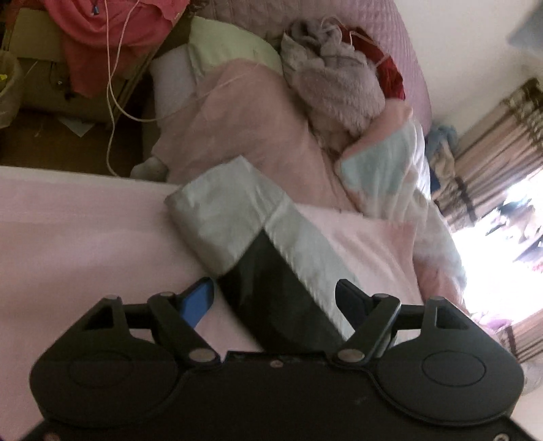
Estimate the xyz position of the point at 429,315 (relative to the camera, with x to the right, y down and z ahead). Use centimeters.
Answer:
(5.4, 3.5, 7.5)

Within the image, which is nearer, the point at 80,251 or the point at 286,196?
the point at 80,251

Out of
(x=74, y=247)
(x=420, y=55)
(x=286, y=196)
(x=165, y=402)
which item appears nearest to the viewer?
(x=165, y=402)

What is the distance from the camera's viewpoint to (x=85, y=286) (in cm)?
9.8

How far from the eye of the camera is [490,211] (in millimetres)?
1680

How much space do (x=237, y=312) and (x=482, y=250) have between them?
3164mm

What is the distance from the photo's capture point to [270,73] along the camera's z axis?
1.656 feet

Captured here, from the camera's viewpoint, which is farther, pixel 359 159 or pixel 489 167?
pixel 489 167

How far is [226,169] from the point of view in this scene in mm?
210

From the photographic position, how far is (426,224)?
1.781 feet

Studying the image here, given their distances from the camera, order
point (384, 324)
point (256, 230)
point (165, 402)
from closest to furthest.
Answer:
1. point (165, 402)
2. point (384, 324)
3. point (256, 230)

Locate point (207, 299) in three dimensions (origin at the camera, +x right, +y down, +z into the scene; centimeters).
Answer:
(-4.1, 4.3, 12.8)

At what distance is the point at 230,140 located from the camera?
15.30 inches

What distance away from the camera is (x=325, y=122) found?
0.498 metres

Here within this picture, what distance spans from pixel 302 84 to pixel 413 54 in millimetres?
990

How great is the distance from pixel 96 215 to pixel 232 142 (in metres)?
0.294

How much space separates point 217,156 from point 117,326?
1.152 ft

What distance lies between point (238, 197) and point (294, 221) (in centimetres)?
6.6

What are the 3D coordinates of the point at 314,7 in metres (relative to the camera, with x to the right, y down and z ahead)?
(0.096, -0.642, 0.545)

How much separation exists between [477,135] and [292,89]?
2398 mm

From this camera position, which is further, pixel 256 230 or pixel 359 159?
pixel 359 159

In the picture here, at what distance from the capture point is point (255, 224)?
0.652 ft

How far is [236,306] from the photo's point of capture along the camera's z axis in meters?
0.164
